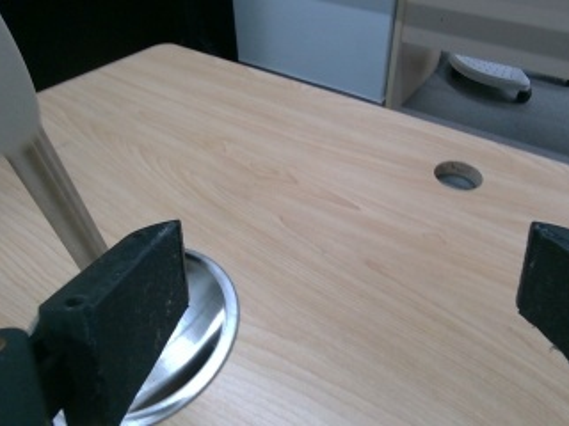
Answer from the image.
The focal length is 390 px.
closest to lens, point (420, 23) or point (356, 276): point (356, 276)
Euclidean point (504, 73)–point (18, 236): 74.3 inches
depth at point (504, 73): 64.8 inches
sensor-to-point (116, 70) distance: 24.3 inches
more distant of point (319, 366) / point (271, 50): point (271, 50)
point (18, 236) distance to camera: 14.2 inches
